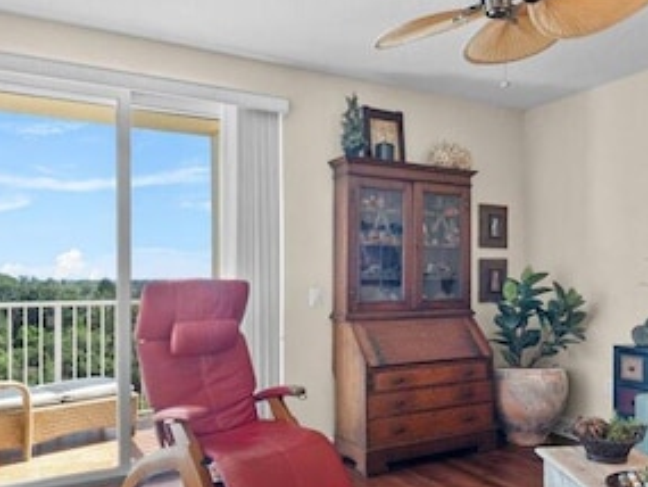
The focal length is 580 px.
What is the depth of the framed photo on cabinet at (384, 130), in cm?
403.9
